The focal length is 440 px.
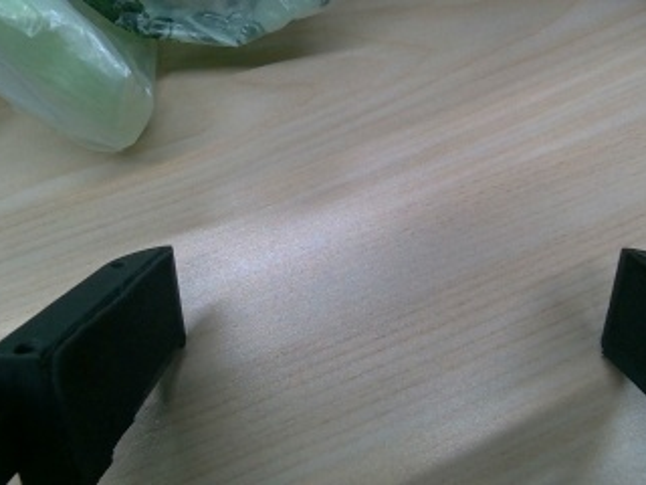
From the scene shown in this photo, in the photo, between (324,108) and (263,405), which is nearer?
(263,405)

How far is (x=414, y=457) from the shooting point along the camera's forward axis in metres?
0.09

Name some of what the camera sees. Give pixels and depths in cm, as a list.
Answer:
- crumpled translucent green plastic bag (55, 69): 10.4 cm

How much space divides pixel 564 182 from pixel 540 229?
16 millimetres

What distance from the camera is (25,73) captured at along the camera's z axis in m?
0.10

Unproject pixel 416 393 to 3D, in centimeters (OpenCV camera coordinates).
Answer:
(2.1, 3.3, 9.4)

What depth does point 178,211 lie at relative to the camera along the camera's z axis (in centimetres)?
11.6

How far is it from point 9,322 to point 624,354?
0.13 metres

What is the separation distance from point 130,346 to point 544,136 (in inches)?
4.47

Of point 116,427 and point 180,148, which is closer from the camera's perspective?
point 116,427

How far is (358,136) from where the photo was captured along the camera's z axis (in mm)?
122

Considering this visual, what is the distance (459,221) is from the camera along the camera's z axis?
10.9cm

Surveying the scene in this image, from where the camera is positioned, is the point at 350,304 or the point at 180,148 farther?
the point at 180,148

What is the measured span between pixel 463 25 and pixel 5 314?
0.15 m

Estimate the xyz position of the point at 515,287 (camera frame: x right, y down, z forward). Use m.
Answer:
(0.046, 0.011, 0.101)

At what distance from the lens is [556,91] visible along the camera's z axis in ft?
0.41

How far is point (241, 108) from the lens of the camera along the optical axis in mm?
128

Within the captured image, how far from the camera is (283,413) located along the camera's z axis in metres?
0.09
